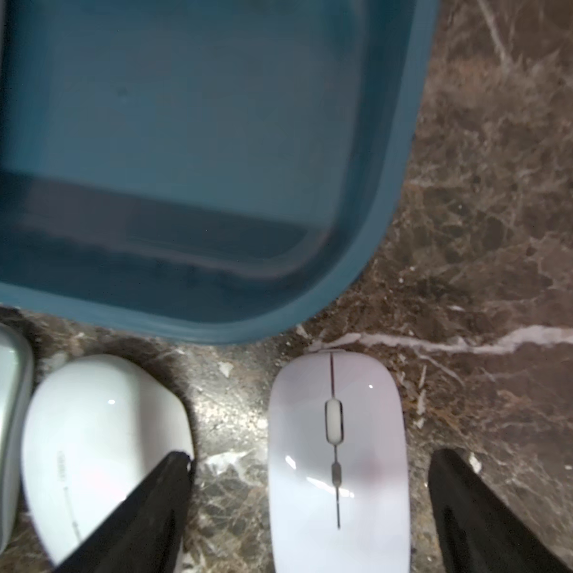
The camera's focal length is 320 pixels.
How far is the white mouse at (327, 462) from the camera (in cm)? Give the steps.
Physical size ≈ 5.6 cm
Edge pixels: (268, 463), (406, 461)
Size in pixels = √((406 − 268)² + (463 − 461)²) = 138 px
Depth = focal length × physical size ÷ size in pixels = 320 × 5.6 ÷ 138 = 13.0 cm
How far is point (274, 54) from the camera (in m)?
0.14
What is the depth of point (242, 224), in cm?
14.7
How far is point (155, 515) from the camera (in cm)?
7.5
